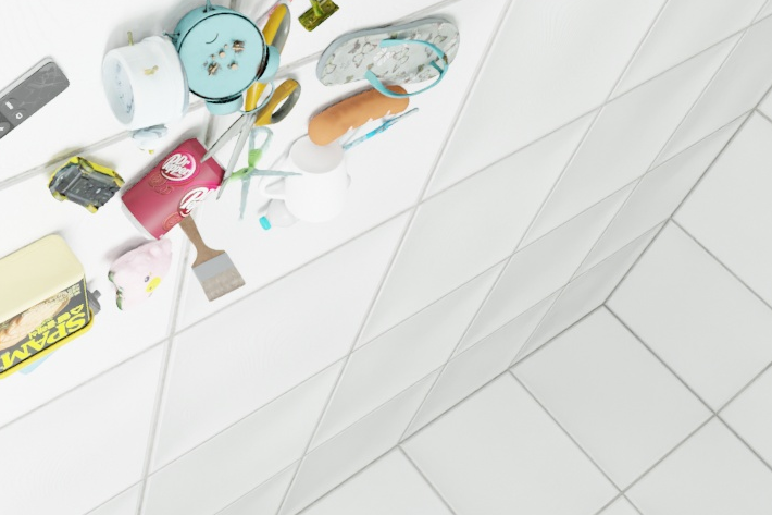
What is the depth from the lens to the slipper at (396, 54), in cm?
122.6
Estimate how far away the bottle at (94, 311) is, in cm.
117.8
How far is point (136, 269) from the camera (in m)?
1.173
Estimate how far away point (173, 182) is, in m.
1.060
